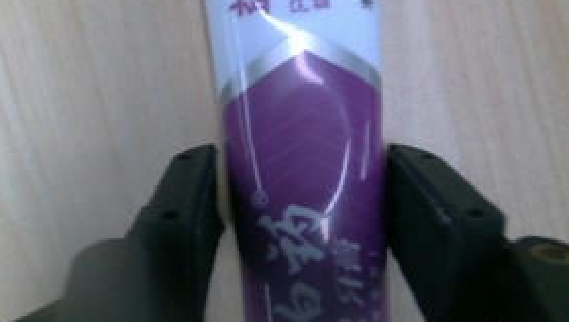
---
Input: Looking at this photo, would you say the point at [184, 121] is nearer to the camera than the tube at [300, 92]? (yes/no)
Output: no
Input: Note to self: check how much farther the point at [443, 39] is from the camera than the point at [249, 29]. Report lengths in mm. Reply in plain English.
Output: My estimate is 37mm.
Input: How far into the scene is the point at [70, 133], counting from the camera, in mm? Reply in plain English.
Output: Somewhere near 110mm.
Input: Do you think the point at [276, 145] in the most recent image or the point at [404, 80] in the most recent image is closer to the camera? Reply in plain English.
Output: The point at [276, 145] in the most recent image is closer.
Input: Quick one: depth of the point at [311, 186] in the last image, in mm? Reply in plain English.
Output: It's 79mm away.
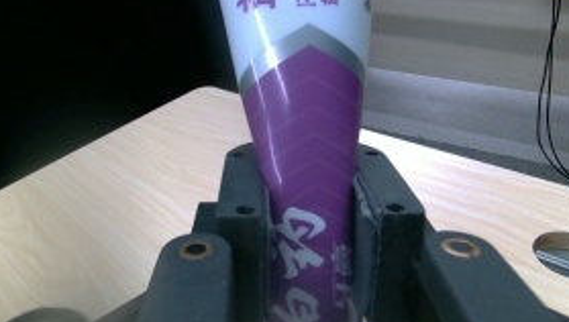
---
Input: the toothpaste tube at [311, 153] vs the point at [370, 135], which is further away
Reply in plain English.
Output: Looks like the point at [370, 135].
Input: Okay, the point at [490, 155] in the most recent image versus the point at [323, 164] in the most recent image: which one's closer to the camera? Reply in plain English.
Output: It's the point at [323, 164] in the most recent image.
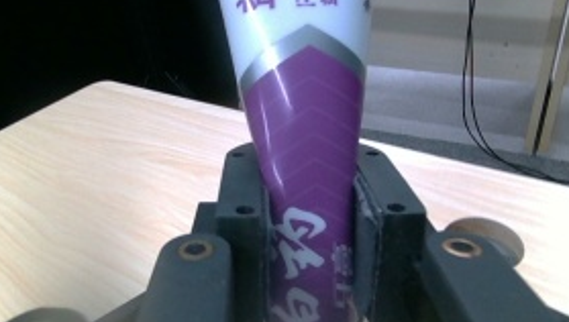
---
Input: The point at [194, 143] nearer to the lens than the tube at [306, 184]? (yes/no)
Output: no
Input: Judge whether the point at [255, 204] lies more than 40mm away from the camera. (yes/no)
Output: yes
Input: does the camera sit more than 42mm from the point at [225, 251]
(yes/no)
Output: yes
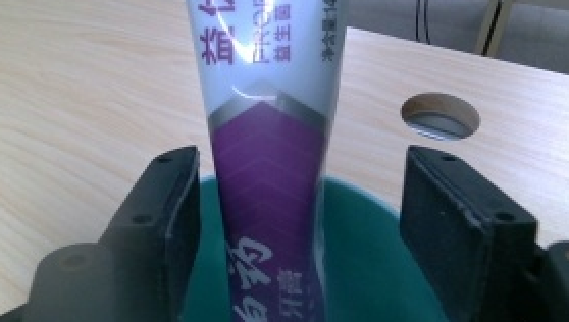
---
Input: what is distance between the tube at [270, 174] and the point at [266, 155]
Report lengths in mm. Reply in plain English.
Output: 3mm or so.
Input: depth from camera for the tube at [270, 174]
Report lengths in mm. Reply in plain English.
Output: It's about 77mm away.
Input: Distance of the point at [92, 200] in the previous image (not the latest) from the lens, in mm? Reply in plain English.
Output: The depth is 397mm.
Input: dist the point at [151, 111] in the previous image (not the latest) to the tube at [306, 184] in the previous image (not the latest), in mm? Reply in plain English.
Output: 481mm or so.
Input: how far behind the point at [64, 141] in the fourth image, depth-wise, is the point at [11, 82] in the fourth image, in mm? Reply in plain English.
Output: by 57mm
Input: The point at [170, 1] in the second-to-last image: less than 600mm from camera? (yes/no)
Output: no
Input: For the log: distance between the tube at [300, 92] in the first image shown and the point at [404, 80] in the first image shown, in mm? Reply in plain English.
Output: The distance is about 47mm.
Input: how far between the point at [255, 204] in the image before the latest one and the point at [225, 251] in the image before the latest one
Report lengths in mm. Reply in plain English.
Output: They're about 12mm apart.
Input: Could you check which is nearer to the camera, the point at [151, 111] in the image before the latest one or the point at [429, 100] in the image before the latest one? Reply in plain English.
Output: The point at [151, 111] in the image before the latest one is closest.
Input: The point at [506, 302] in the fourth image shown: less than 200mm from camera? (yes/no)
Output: yes
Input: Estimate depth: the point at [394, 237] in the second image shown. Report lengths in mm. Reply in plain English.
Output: Depth: 77mm.
